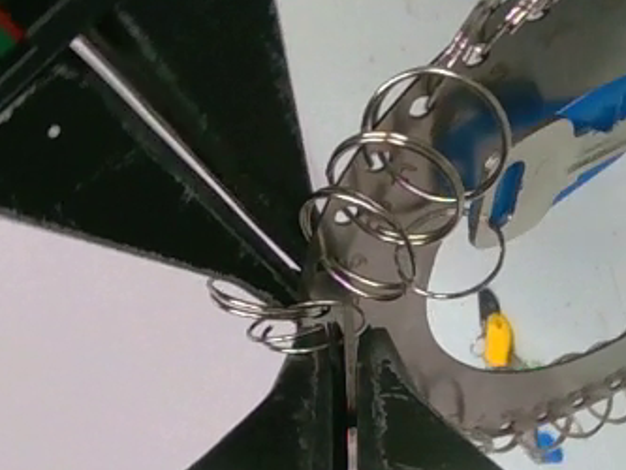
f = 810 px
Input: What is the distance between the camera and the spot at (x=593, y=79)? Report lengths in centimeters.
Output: 14.5
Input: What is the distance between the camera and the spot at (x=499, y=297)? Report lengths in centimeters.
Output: 52.5
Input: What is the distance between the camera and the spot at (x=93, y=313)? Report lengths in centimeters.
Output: 71.6
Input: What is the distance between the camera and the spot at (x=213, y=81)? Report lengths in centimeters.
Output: 11.5
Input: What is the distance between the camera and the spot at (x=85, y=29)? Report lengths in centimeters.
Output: 10.2
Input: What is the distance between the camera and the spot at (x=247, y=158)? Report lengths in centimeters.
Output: 12.5
